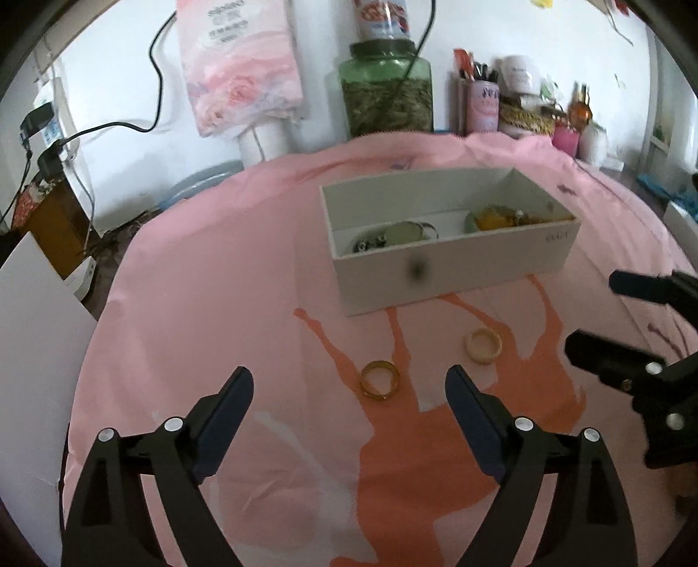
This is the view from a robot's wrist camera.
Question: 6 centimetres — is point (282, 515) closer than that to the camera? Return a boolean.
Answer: false

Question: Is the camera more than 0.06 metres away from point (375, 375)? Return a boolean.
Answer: true

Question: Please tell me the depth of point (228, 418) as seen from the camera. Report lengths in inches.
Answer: I'd say 3.2 inches.

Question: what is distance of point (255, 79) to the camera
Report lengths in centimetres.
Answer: Somewhere near 20.4 centimetres.

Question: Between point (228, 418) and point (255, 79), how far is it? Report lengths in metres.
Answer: The distance is about 0.309 metres.

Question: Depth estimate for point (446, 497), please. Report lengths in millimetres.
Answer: Estimated at 90 millimetres.

